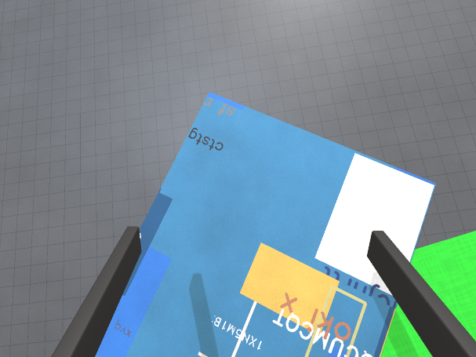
How far is the fingertip position from the book? Use a full sentence. From the end effector fingertips to the book it is 5.8 centimetres.
What's the along-axis gap between the gripper tips and the spot at pixel <466, 152>? Use a full sentence. Along the tool axis, the spot at pixel <466, 152> sits beyond the tool tip by 8.0 centimetres.
Does the spot at pixel <466, 152> appear on the right-hand side relative to the gripper? yes
Determine how far the end effector tips are from the spot at pixel <234, 25>. Use a full sentence. From the fingertips, the distance to the spot at pixel <234, 25> comes to 17.0 centimetres.
